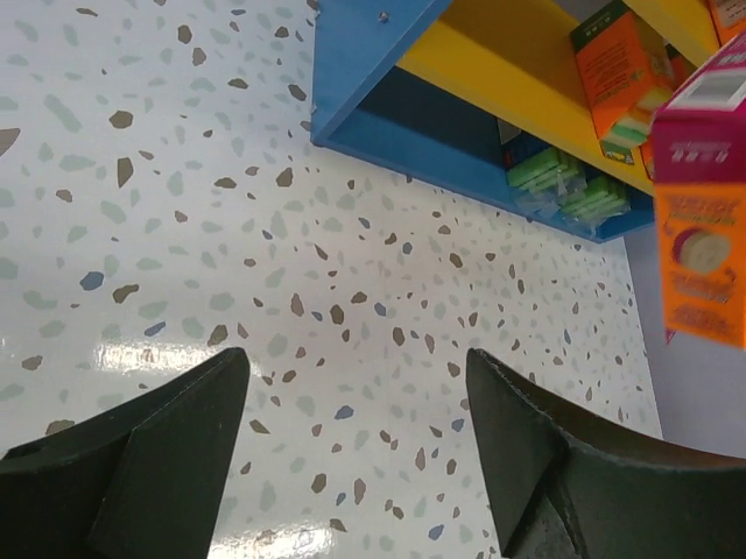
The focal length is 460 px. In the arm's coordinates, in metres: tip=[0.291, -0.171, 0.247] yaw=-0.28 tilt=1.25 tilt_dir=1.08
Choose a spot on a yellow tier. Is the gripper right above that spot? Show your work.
Yellow tier: pixel (501, 55)
Going straight down, the gripper lands at: (194, 406)
Offset right in the image ≈ 0.205 m
Offset up in the image ≈ 0.325 m
Image right, in the arm's axes = (cos(yaw), sin(yaw)) = (cos(-0.28), sin(-0.28)) = (0.961, -0.276)
Image up, in the arm's axes = (-sin(yaw), cos(yaw)) = (0.276, 0.961)
Move = offset right · image right + offset up · image up = 0.205 · (0.961, -0.276) + 0.325 · (0.276, 0.961) = (0.287, 0.256) m
Goal = tip + move = (0.291, -0.171) + (0.287, 0.256) = (0.578, 0.085) m
Distance to move = √(0.287² + 0.256²) = 0.385 m
Lined up (within 0.02 m)? 0.385 ≥ 0.02, so no
